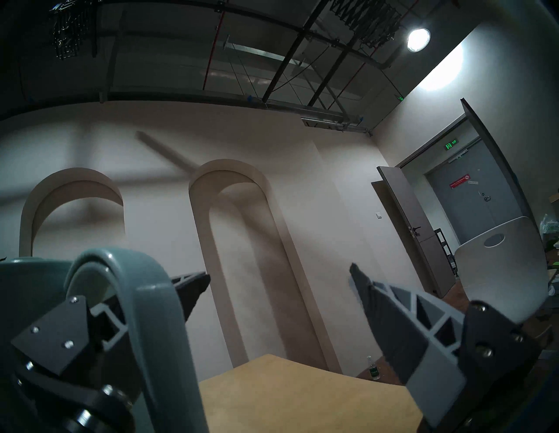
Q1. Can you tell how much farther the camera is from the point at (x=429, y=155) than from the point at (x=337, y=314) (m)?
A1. 2.80 m

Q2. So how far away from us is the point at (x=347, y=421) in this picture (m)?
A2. 0.20 m

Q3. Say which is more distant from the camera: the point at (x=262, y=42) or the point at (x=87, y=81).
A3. the point at (x=262, y=42)

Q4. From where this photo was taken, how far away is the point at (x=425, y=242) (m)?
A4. 2.90 m

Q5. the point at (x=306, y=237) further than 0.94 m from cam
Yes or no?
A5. yes

